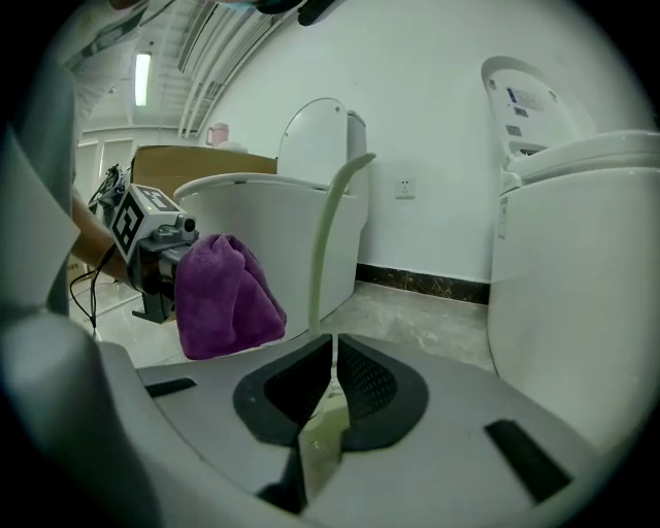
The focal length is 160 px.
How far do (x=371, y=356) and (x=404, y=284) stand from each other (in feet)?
2.22

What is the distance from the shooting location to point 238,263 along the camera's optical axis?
14.3 centimetres

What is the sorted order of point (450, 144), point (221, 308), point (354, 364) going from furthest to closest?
1. point (450, 144)
2. point (221, 308)
3. point (354, 364)

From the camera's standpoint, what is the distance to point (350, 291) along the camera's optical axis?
0.63 meters

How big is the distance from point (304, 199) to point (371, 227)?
1.506ft

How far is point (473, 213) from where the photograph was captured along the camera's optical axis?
447 mm

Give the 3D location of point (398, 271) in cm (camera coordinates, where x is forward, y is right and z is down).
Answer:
(68.1, 30.6, 5.1)

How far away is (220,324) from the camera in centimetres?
12.4

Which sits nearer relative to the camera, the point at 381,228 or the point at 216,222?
the point at 216,222

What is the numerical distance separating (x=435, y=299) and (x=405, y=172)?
55.0cm

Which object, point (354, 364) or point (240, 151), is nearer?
point (354, 364)

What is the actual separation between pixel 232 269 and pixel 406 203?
0.67 m

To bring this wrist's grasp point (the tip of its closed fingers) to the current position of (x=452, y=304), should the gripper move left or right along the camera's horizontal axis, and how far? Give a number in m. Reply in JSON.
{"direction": "right", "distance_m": 0.486}

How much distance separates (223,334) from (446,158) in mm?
796

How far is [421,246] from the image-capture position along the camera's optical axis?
602mm

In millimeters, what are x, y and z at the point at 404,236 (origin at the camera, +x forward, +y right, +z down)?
(636, 317, -105)

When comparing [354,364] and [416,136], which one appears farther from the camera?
[416,136]

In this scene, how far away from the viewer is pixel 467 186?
17.20 inches

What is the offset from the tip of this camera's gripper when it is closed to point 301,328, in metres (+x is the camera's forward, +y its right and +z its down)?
(0.326, -0.084, 0.148)

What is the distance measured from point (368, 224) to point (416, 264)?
0.944 feet

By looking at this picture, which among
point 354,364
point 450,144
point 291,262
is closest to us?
point 354,364

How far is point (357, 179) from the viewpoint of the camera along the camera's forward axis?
49.9 cm

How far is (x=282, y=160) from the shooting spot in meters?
0.65

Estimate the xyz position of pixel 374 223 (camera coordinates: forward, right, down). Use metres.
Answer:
(0.704, 0.201, -0.176)

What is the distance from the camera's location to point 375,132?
0.58 m

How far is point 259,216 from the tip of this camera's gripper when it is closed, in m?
0.25

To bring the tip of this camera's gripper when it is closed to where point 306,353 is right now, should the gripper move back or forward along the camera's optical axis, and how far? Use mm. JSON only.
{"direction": "back", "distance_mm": 27}
